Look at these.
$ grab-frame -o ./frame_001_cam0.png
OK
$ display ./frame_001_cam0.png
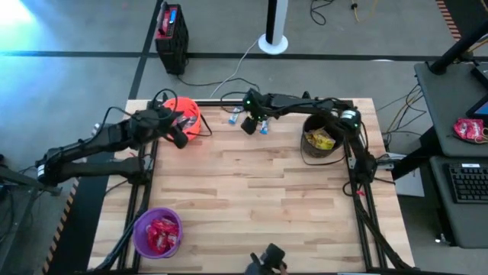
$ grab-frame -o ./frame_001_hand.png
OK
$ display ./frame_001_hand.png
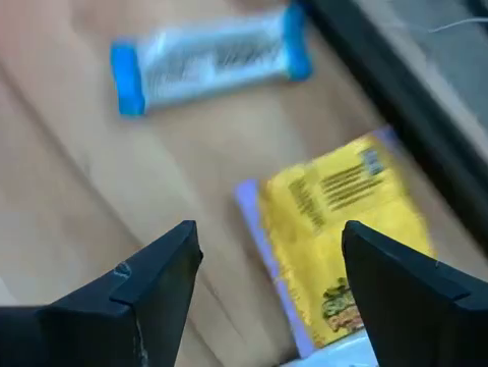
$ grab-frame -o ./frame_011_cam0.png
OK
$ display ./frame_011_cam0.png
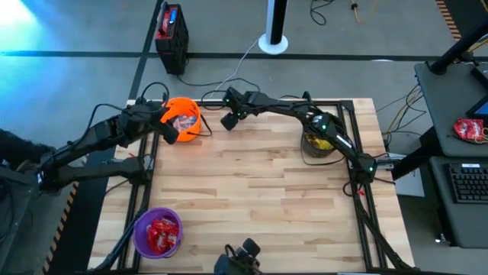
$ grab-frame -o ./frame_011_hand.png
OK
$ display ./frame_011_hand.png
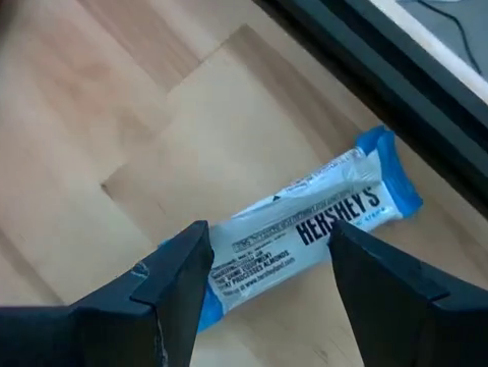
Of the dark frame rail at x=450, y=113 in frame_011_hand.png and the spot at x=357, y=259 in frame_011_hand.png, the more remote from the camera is the dark frame rail at x=450, y=113 in frame_011_hand.png.
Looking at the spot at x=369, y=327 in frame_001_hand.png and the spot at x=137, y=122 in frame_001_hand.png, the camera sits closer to the spot at x=369, y=327 in frame_001_hand.png.
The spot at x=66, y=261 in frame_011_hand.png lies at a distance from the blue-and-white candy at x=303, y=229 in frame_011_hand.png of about 9 cm.
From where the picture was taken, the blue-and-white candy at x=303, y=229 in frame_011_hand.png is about 11 cm away.
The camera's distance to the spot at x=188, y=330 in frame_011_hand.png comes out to 8 cm.
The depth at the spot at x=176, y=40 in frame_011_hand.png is 13 cm.
